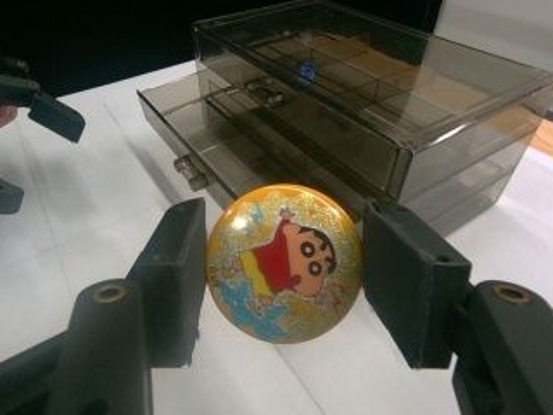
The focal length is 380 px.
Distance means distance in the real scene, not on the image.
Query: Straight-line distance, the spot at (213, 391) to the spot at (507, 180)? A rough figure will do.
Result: 241 millimeters
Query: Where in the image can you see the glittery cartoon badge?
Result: (284, 263)
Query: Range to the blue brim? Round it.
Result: No blue brim in view
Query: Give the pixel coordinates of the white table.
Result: (49, 260)
